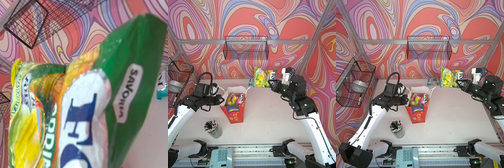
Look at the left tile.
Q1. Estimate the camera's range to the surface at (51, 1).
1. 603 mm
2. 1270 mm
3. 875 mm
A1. 1

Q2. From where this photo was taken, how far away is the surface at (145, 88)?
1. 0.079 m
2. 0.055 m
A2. 1

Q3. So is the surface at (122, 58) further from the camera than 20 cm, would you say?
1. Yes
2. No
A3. 2

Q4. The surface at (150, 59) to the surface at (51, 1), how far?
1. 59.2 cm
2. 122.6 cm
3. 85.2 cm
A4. 1

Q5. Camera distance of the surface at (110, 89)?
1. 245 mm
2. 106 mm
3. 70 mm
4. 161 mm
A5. 3

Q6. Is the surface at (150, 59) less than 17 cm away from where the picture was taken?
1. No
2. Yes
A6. 2

